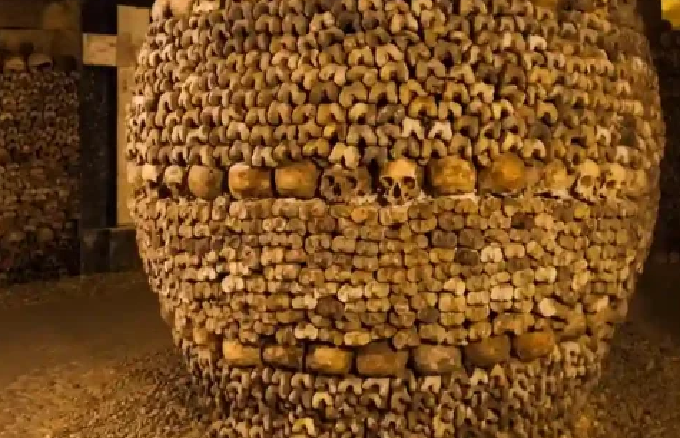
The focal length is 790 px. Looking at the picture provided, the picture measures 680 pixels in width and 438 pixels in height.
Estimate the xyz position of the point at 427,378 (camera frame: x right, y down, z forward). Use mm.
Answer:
(276, 482, 2487)

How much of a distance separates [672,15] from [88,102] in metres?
4.24

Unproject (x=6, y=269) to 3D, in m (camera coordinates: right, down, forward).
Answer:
(-2.15, 0.30, 5.80)

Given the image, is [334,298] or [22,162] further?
[22,162]

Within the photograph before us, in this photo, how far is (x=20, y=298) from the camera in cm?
544

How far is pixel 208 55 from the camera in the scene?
2637 millimetres

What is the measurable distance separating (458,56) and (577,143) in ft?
1.67

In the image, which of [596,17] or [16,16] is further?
[16,16]

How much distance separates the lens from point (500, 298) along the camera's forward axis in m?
2.46

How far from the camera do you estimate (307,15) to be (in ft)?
8.11

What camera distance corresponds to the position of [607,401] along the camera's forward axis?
9.52 feet

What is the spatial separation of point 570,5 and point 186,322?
168 cm

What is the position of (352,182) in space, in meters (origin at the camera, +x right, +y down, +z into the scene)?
(0.05, -0.11, 2.44)

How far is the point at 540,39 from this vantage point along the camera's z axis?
2447 millimetres

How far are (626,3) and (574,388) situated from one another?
140 centimetres

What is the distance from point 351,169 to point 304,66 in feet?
1.15

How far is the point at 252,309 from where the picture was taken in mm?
2609

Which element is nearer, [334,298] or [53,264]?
[334,298]

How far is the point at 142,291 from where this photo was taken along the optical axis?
541 cm

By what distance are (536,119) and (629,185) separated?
485 millimetres

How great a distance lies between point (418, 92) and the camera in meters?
2.40
